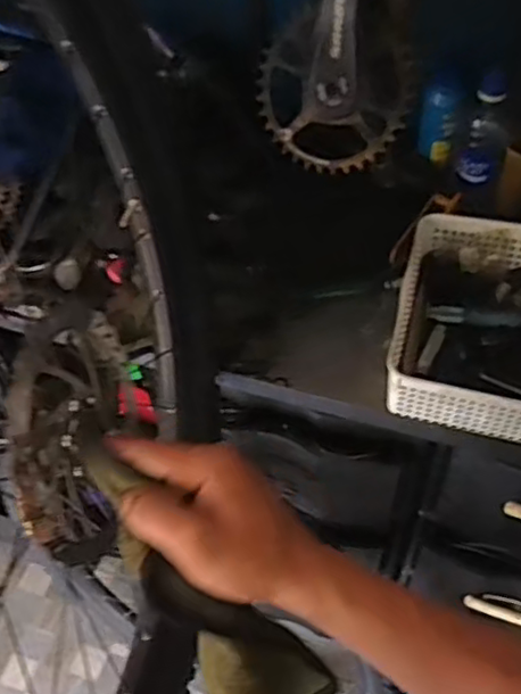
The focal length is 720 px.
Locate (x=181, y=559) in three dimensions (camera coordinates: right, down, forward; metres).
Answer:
(-0.043, 0.116, 0.378)

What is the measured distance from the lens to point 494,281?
844mm

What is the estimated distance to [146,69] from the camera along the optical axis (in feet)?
2.127

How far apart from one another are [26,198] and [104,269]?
4.57 inches

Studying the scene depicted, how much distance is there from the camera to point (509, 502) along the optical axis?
815 mm

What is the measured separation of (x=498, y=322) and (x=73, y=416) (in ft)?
1.777

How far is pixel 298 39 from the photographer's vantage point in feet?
2.239

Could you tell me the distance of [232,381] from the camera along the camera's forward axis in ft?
2.608

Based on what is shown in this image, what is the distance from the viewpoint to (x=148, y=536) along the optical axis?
0.383 meters

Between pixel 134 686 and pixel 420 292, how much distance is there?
0.529 meters

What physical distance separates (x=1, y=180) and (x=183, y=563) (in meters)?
0.652

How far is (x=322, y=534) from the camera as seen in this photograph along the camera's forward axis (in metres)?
0.910

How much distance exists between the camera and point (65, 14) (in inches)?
21.77

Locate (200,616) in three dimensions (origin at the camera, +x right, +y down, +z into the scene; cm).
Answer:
(-3.4, 15.6, 39.6)

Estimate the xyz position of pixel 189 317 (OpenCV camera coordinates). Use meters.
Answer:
(-0.070, -0.023, 0.740)

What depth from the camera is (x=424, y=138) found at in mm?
935
